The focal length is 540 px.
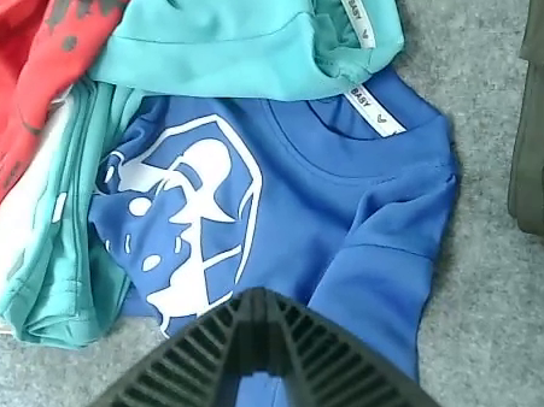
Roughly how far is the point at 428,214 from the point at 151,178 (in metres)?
0.160

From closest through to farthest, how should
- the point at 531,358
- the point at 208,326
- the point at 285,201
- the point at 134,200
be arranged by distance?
the point at 208,326 < the point at 531,358 < the point at 285,201 < the point at 134,200

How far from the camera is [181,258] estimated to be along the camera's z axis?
27.3 cm

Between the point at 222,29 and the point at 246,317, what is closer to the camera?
the point at 246,317

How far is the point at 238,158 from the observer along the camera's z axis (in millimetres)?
289

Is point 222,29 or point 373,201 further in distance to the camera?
point 222,29

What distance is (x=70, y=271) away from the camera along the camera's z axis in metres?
0.280

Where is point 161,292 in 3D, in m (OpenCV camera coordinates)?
(-0.055, 0.044, 0.271)

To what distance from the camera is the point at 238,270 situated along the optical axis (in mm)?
260

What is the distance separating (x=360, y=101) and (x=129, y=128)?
0.132 meters

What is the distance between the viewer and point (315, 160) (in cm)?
28.4

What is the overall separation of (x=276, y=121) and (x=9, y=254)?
0.156 metres

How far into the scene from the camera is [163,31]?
0.950 ft

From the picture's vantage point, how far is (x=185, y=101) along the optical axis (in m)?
0.320

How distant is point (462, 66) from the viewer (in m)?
0.264

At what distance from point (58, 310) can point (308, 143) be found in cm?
15.0

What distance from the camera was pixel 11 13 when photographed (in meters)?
0.335

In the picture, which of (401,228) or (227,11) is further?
(227,11)

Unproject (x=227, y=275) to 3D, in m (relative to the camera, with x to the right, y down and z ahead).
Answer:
(-0.022, 0.036, 0.270)

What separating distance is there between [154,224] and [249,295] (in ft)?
0.570

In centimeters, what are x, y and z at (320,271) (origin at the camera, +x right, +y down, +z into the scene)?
(2.3, 3.2, 25.6)

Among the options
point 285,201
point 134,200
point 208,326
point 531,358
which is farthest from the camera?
point 134,200

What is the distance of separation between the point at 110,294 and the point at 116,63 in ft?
0.416
